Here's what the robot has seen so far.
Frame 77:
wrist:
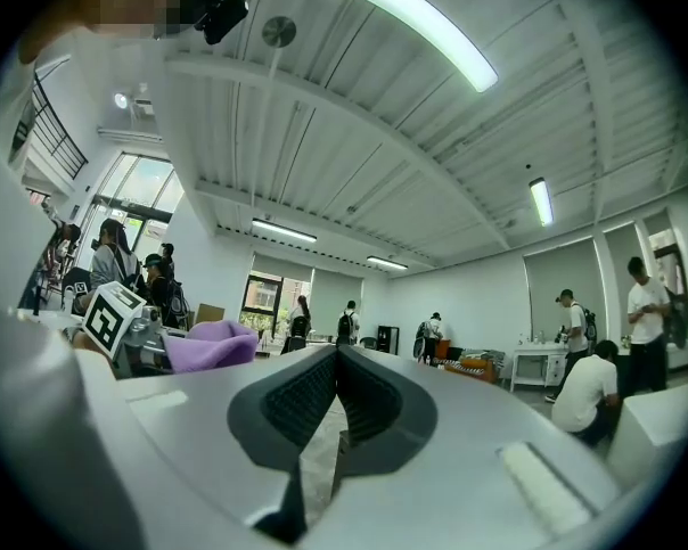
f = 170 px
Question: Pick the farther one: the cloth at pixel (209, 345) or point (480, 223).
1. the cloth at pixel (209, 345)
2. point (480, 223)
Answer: 2

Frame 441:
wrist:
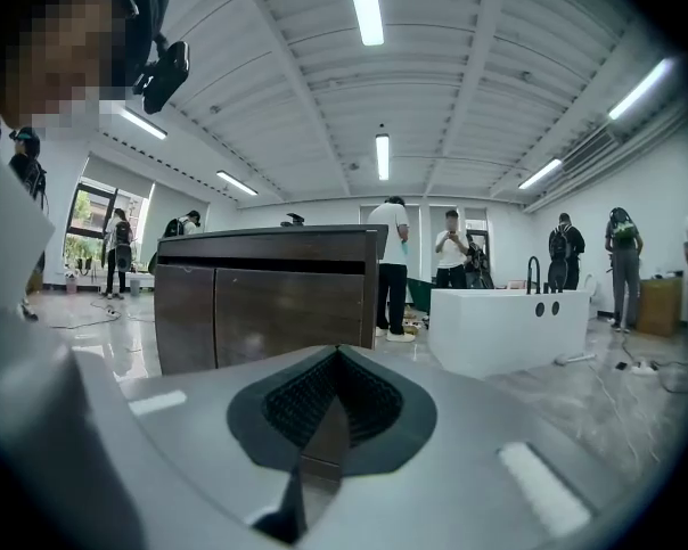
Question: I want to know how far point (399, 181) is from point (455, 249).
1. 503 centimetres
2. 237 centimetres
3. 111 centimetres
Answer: 2

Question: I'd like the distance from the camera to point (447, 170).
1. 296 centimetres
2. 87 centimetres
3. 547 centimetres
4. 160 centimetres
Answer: 1

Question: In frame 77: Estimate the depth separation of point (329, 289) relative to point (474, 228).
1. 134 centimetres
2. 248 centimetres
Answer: 2

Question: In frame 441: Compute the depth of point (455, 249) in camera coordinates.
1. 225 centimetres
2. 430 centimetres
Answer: 1

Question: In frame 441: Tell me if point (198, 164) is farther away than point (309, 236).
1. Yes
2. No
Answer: 1

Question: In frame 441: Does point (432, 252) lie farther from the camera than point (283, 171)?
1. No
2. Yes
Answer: 2

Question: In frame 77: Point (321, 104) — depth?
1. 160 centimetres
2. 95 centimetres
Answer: 2

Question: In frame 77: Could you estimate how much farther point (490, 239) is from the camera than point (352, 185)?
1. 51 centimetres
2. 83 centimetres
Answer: 2

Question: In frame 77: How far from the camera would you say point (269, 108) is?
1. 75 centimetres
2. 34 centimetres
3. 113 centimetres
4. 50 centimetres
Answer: 3

